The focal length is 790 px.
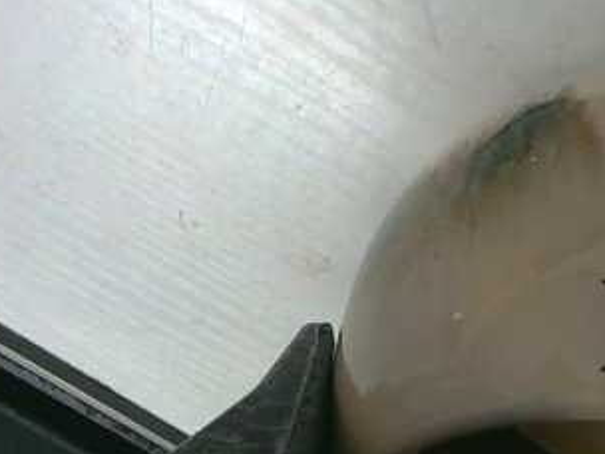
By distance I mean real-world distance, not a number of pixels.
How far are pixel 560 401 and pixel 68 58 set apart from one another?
0.146 m

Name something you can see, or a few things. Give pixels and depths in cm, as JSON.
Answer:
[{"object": "white table", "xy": [50, 108], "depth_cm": 19.3}]

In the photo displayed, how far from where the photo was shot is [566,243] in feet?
0.282

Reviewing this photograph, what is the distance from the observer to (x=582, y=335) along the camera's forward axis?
0.080m

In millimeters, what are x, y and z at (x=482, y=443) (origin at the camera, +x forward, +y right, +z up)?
(86, 20, -24)

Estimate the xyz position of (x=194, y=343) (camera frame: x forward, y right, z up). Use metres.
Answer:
(0.209, -0.028, -0.031)

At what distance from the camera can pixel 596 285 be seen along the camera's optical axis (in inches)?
3.20

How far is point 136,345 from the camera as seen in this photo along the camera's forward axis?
214 mm

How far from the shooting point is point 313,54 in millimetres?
172

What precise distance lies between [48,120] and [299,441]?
131 millimetres

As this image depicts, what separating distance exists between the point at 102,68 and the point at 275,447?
123mm

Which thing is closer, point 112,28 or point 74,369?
point 112,28

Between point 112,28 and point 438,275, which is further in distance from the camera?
point 112,28

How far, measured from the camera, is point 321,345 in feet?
0.427

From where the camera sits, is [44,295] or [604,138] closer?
[604,138]

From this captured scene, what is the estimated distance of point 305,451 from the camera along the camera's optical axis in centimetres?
8.9

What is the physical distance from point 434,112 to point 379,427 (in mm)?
90

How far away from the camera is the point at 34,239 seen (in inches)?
8.22
